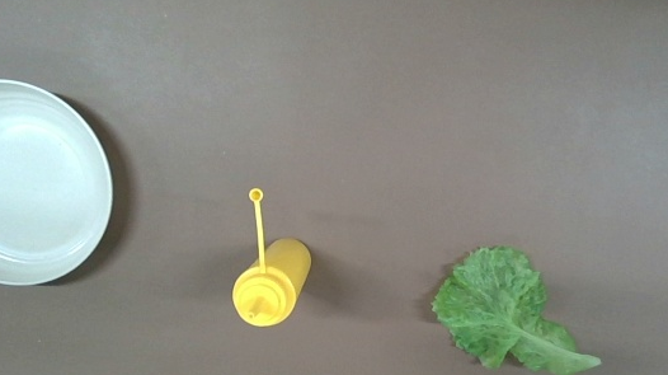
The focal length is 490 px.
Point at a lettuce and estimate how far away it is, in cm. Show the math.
Pixel: (489, 303)
Edge pixels: (464, 261), (540, 369)
Size in the image = √((540 - 464)² + (369 - 261)²) = 132 px
Actual size ≈ 13.5 cm
Depth = focal length × actual size / size in the image = 490 × 13.5 / 132 = 50.1 cm
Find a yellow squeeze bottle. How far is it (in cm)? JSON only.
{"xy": [268, 287], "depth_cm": 35.8}
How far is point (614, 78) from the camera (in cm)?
48.0
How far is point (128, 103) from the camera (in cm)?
48.6
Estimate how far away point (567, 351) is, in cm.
48.3
